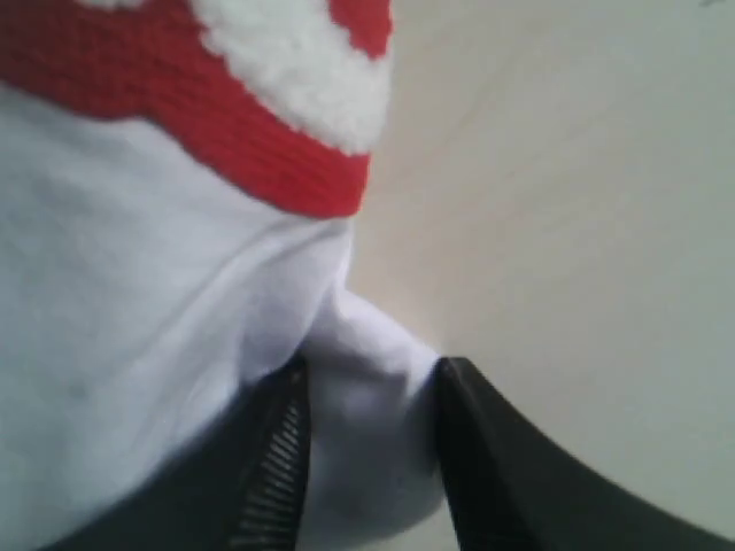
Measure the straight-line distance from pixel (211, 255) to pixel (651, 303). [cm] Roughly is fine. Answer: 9 centimeters
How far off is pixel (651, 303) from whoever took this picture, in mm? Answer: 122 millimeters
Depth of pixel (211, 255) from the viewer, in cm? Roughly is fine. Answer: 9 centimeters
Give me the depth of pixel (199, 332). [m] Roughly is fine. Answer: 0.09 meters
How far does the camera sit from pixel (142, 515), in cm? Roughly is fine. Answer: 7 centimeters
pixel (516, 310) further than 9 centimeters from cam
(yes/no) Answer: yes
